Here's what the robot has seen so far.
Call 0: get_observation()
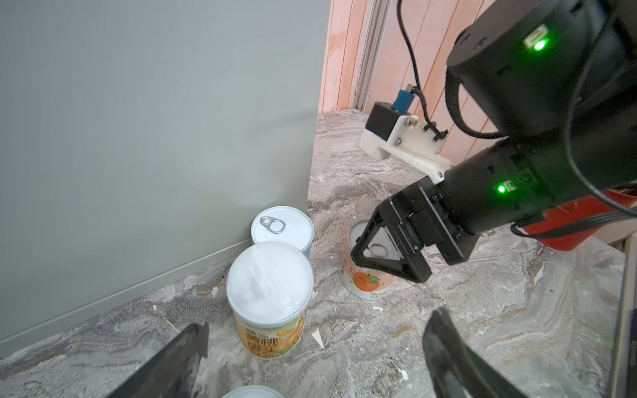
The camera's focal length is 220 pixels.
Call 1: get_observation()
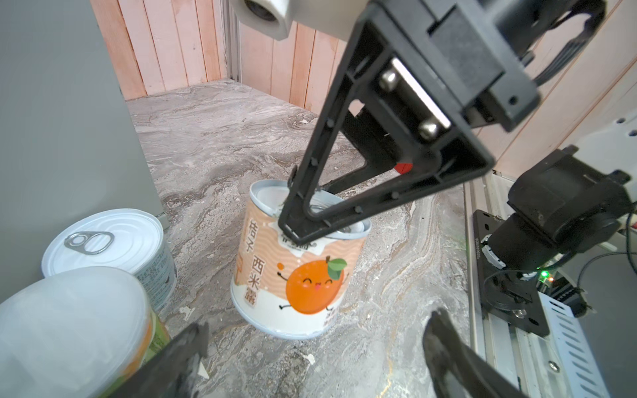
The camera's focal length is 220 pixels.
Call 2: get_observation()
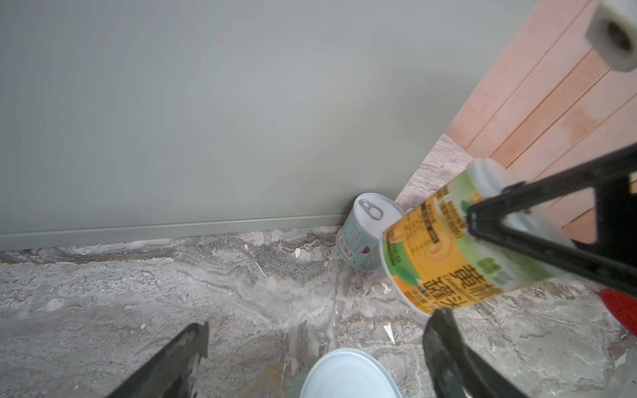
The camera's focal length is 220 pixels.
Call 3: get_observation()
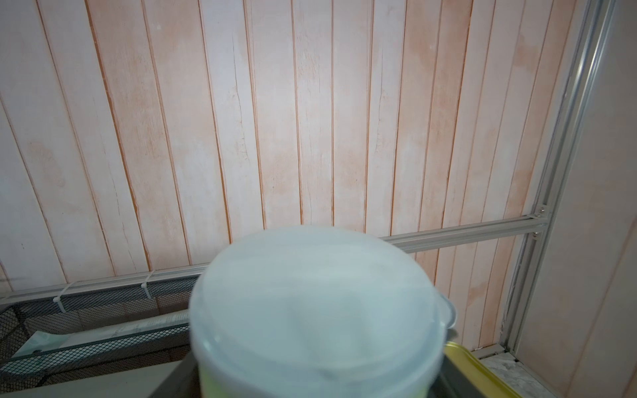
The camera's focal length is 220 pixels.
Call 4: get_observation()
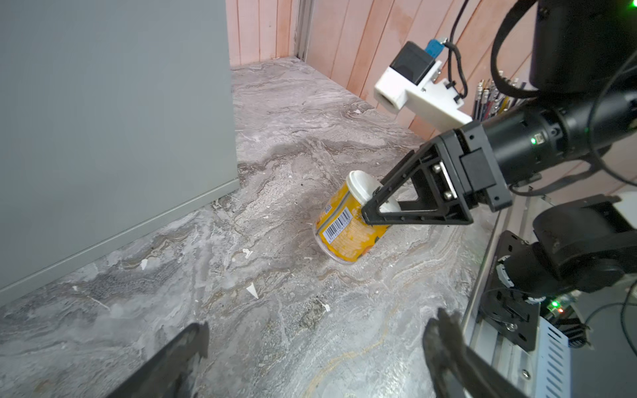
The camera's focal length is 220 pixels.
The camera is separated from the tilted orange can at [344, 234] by 0.22 m.
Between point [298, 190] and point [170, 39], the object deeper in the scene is point [298, 190].
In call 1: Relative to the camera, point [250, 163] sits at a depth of 0.40 m.
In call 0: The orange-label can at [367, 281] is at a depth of 0.26 m.
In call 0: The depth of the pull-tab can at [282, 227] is 0.27 m.
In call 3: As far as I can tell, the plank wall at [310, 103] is 0.40 m from the camera.
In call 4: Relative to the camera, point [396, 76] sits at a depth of 0.20 m.
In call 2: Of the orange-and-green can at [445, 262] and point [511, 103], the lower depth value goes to the orange-and-green can at [445, 262].
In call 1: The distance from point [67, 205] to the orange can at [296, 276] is 0.20 m.
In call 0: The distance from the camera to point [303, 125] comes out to 0.25 m.
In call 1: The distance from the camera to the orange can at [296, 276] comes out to 0.11 m.
